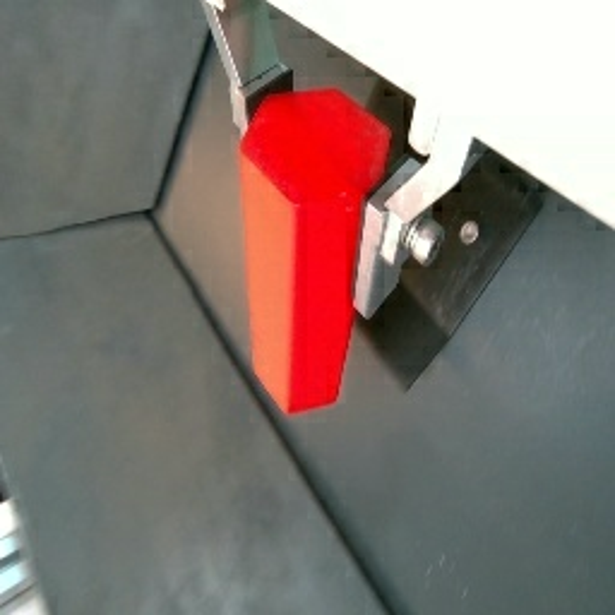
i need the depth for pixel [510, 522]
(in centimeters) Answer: Around 23.1 centimetres.
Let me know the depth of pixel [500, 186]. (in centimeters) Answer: Around 21.4 centimetres.
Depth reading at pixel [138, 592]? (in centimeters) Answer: Around 28.9 centimetres.
